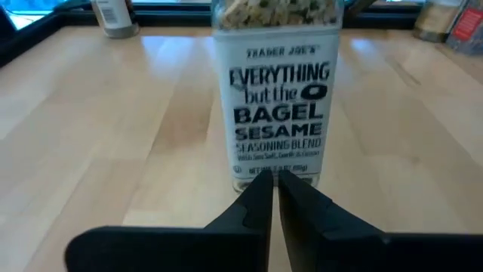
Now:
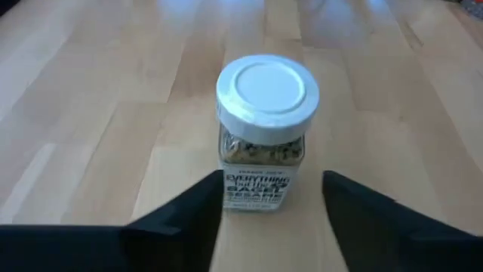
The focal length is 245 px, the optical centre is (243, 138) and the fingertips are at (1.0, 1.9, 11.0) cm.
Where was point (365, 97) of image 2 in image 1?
[371, 140]
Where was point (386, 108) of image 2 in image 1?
[395, 149]
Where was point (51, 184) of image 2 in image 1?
out of view
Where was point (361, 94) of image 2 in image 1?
[366, 136]
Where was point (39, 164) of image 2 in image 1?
out of view
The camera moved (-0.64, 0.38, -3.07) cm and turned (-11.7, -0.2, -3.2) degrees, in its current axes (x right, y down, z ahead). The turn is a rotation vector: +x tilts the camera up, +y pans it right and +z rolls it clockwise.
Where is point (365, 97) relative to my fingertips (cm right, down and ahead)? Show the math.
Match in image 1: (371, 140)
Lens distortion: small
Corrected for the turn = (371, 140) rotated by (11.7, 0.2, 3.2) degrees = (375, 97)
Disparity in x = 375 - 365 = 10 px
Pixels from centre = 375 - 243 = 132 px
Depth = (focal length × move right - pixels from centre × move ahead) / disparity = (245 × (-0.64) - 132 × (-3.07)) / 10 = (-156.8 - (-405.24)) / 10 = 248.44 / 10 = 24.8 cm
Right of the camera = (x - centre x) × depth / focal length = (365 - 243) × 24.8 / 245 = 12.3 cm
Down from the camera = (y - centre y) × depth / focal length = (97 - 138) × 24.8 / 245 = -4.2 cm
Offset = (right, down, depth) - fingertips = (12.3, -4.2, 24.8) - (1.0, 1.9, 11.0) = (11.3, -6.1, 13.8) cm
Between the fingers? no
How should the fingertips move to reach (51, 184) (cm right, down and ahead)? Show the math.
Match in image 1: out of view, so can't triangulate
Depth by eye ≈ 18.6 cm
Right of the camera ≈ -14.8 cm
Down from the camera ≈ 3.5 cm
Offset = (right, down, depth) - fingertips = (-14.8, 3.5, 18.6) - (1.0, 1.9, 11.0) = (-15.8, 1.6, 7.6) cm
Between the fingers? no
